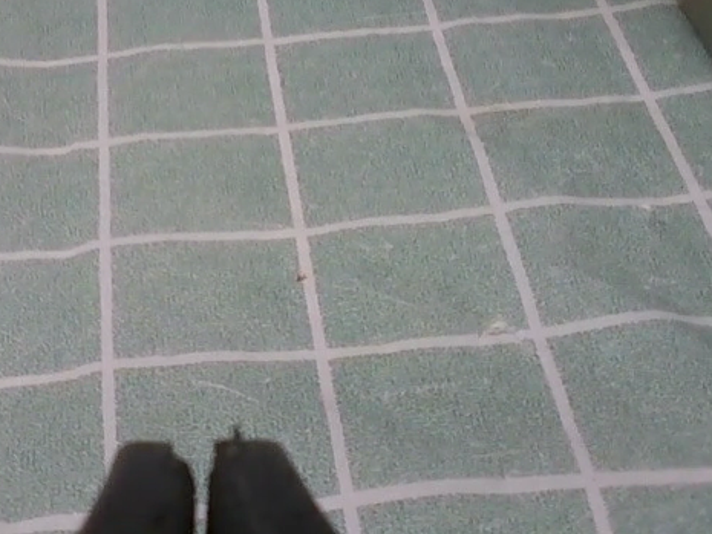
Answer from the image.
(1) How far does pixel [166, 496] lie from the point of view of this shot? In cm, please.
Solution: Estimated at 10.3 cm.
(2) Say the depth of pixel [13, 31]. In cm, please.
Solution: 39.4 cm.
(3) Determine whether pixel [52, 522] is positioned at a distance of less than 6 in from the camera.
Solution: No.
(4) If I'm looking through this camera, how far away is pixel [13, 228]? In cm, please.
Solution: 33.4 cm or so.
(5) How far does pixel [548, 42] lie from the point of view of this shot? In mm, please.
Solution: About 392 mm from the camera.
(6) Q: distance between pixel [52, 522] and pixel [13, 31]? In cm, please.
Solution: Just about 17.5 cm.
